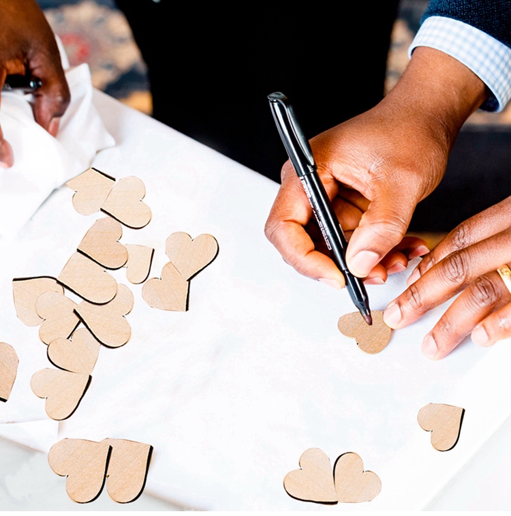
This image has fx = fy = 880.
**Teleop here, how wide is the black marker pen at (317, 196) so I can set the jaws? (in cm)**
1.0 cm

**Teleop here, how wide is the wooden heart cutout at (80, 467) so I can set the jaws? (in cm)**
3.4 cm

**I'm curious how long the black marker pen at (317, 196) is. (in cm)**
13.7 cm

